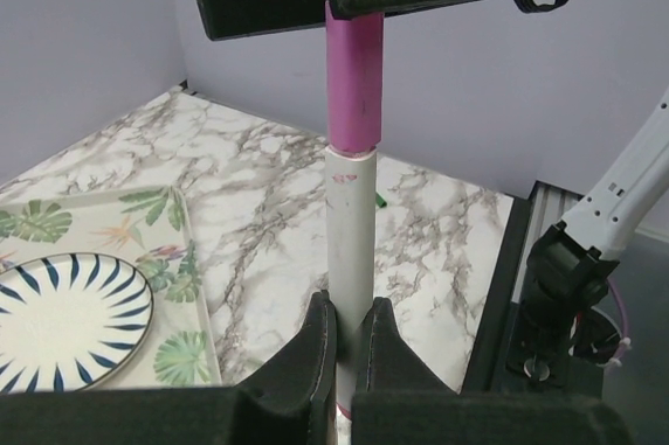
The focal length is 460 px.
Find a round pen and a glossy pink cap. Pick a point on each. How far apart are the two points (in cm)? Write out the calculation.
Round pen: pixel (351, 234), depth ≈ 11.6 cm
Glossy pink cap: pixel (354, 76), depth ≈ 9.6 cm
Offset in the image plane ≈ 3.2 cm
Depth offset = 11.6 - 9.6 = 2.0 cm
Distance = sqrt(offset in the image plane^2 + depth offset^2) = sqrt(3.2^2 + 2.0^2) = 3.8 cm
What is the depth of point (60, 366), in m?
0.461
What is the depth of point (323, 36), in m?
0.792
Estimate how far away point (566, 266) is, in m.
0.495
